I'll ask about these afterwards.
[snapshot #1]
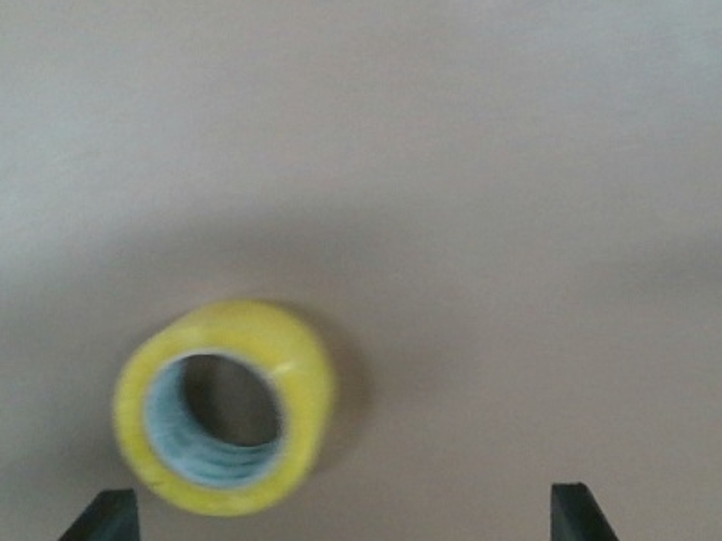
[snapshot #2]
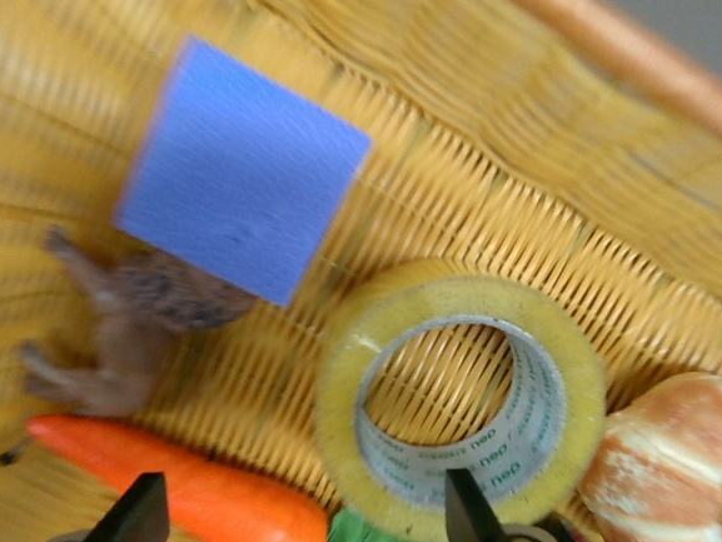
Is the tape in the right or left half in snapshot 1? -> left
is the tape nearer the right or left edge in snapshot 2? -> right
